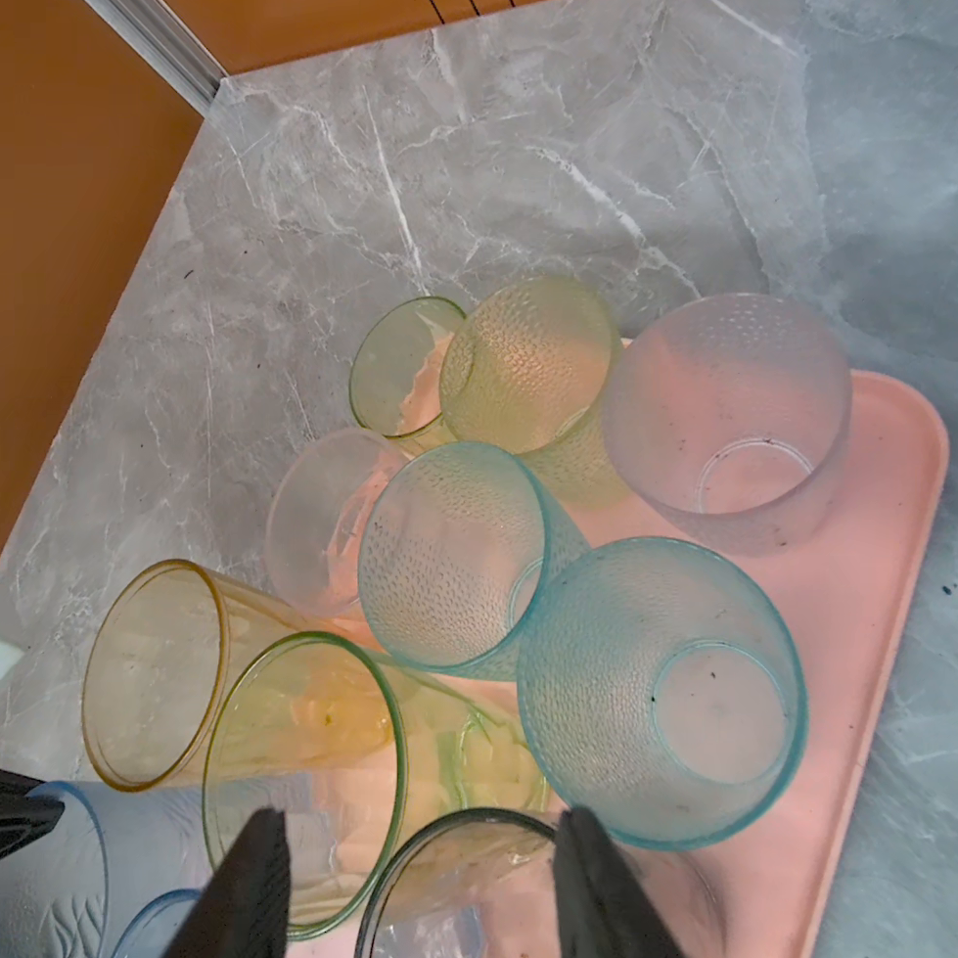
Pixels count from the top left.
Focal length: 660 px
**Determine how far the end effector tips are from the salmon-pink tray at [908, 549]. Measure in millimeters. No need to be exact.**
247 mm.

**Is the gripper going to be short of the smoky grey-rimmed tumbler at [458, 893] even after moving 100 mm in the direction it points? Answer yes or no.**
no

**what in-plane offset gets the end effector aligned with the smoky grey-rimmed tumbler at [458, 893] in the wrist cam view
Measure in millimeters. No need to be exact.**
It needs 6 mm right and 100 mm down.

